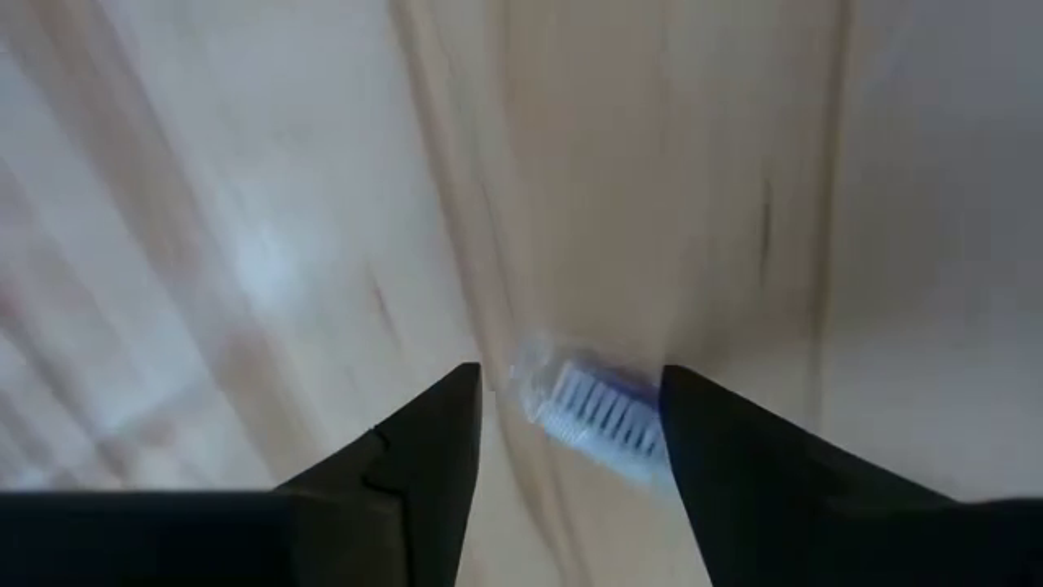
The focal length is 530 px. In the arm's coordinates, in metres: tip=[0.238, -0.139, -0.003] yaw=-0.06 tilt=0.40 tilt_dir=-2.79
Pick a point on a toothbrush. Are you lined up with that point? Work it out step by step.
Toothbrush: pixel (602, 419)
Where the gripper would land: (585, 358)
Offset right in the picture ≈ 0.005 m
Offset up in the picture ≈ -0.017 m
Picture right, in the arm's axes = (cos(yaw), sin(yaw)) = (cos(-0.06), sin(-0.06)) = (0.998, -0.060)
Picture up, in the arm's axes = (-sin(yaw), cos(yaw)) = (0.060, 0.998)
Move = offset right * picture right + offset up * picture up = 0.005 * (0.998, -0.060) + (-0.017) * (0.060, 0.998) = (0.004, -0.017) m
Goal = tip + move = (0.238, -0.139) + (0.004, -0.017) = (0.242, -0.156) m
Distance to move = sqrt(0.004^2 + (-0.017)^2) = 0.017 m
Lined up (within 0.02 m)? 0.017 < 0.02, so yes
